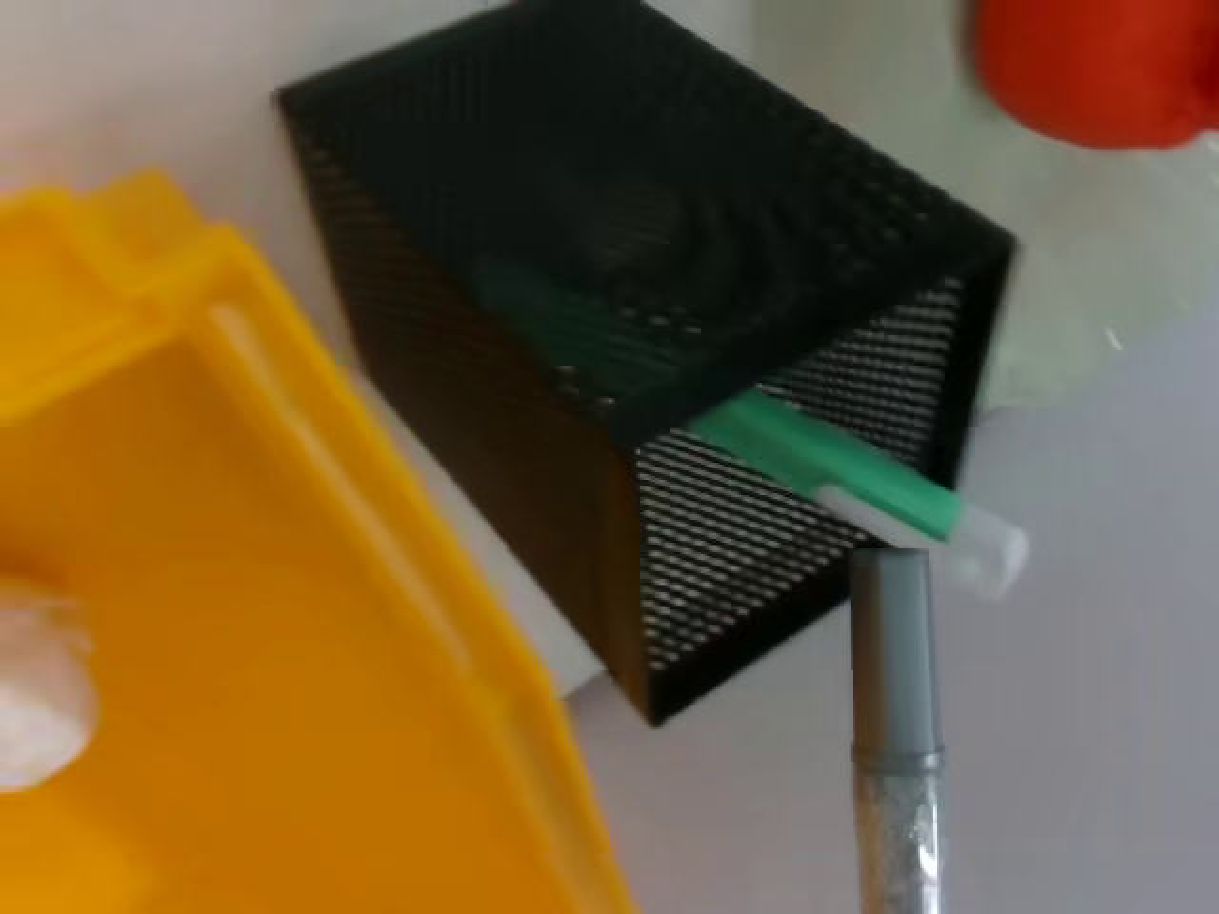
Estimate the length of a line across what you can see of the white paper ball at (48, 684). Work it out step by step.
Actual span ≈ 3.3 cm
Opposite edges: (48, 598), (48, 777)
Span in the image = 777 - 598 = 179 px
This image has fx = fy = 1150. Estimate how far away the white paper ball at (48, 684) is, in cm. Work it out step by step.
Distance from the camera = focal length * actual span / span in the image = 1150 * 3.3 / 179 = 21.2 cm
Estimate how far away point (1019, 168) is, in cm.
34.9
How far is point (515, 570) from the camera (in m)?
0.338
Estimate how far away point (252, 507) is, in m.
0.258
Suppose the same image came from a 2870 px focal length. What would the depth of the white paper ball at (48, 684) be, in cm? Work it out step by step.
Distance from the camera = focal length * actual span / span in the image = 2870 * 3.3 / 179 = 52.9 cm
